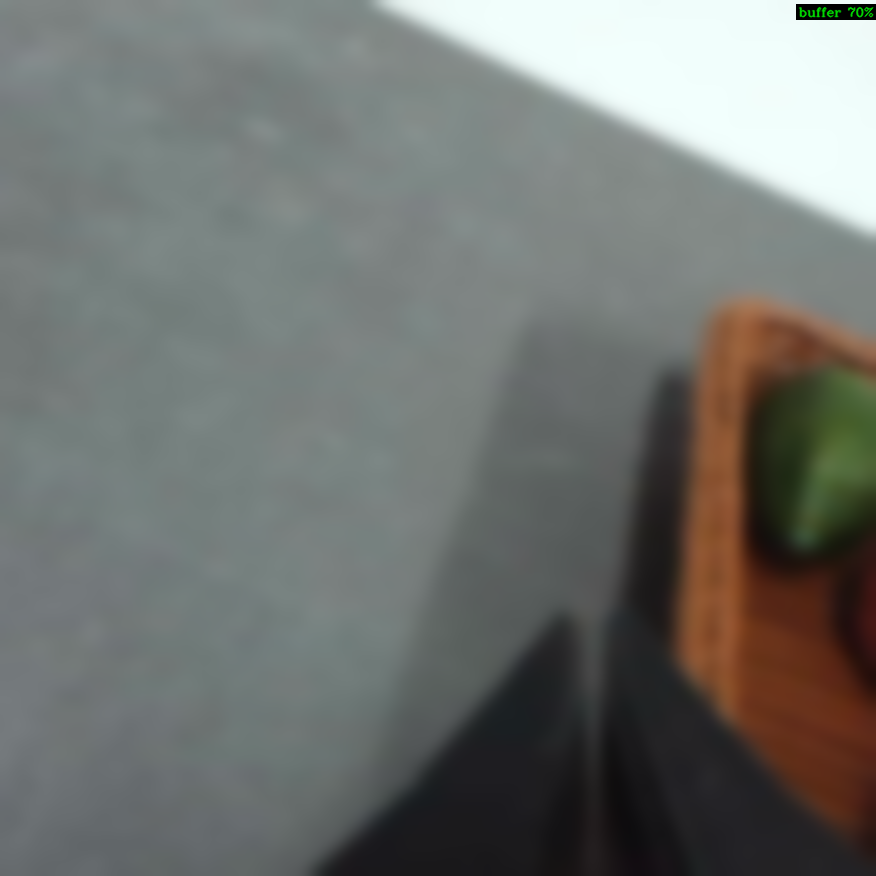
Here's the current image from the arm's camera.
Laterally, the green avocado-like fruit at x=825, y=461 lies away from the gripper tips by 75 millimetres to the right.
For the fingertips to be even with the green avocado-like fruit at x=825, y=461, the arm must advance 269 millimetres.
